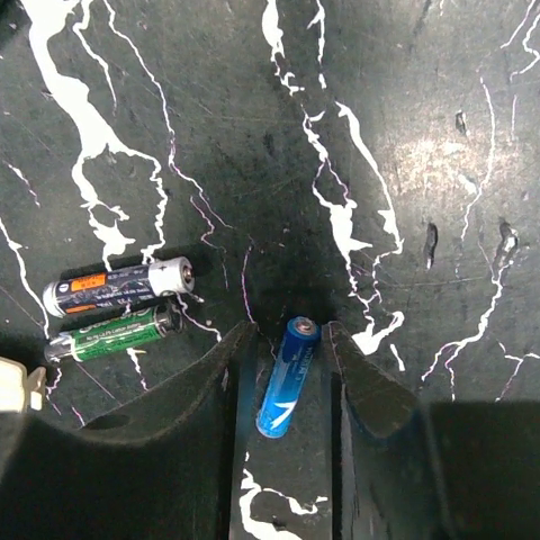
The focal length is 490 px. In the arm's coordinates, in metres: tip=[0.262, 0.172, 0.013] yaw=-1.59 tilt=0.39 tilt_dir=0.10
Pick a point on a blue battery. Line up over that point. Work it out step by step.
Blue battery: at (284, 384)
Where the gripper would land: (285, 332)
Gap right in the picture ≈ -0.001 m
Gap up in the picture ≈ -0.014 m
Picture right, in the arm's axes = (cos(yaw), sin(yaw)) = (cos(-1.59), sin(-1.59)) = (-0.019, -1.000)
Picture up, in the arm's axes = (-sin(yaw), cos(yaw)) = (1.000, -0.019)
Move = gap right × picture right + gap up × picture up = -0.001 × (-0.019, -1.000) + (-0.014) × (1.000, -0.019) = (-0.014, 0.001) m
New position = tip + move = (0.262, 0.172) + (-0.014, 0.001) = (0.248, 0.173) m
Length of the move = √((-0.014)² + 0.001²) = 0.014 m
Lined up to begin with (within 0.02 m)? 0.014 < 0.02, so yes
